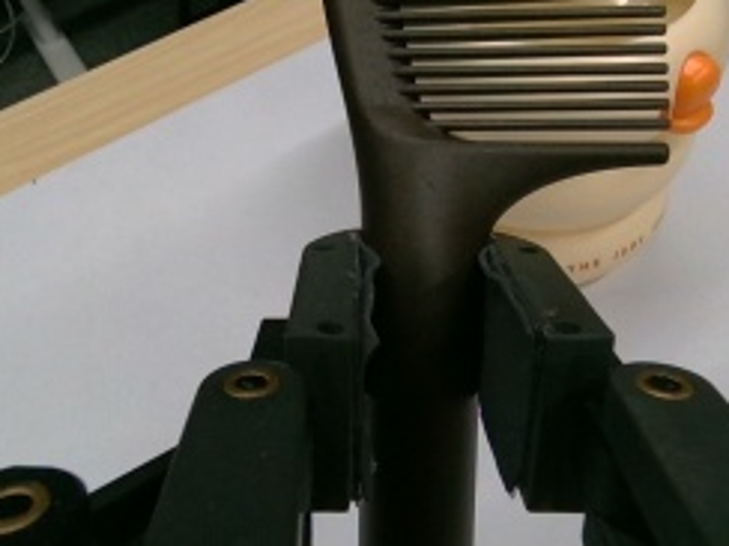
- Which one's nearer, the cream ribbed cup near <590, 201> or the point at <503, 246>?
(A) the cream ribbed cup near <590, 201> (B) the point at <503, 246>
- (B) the point at <503, 246>
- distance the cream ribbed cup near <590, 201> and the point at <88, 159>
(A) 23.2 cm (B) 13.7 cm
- (A) 23.2 cm
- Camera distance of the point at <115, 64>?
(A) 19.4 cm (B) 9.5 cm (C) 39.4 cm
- (C) 39.4 cm
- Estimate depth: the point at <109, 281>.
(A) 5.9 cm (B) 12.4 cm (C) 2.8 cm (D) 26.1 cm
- (D) 26.1 cm
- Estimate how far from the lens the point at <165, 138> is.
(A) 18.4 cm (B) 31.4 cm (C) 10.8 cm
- (B) 31.4 cm
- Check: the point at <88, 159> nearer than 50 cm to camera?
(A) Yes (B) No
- (A) Yes
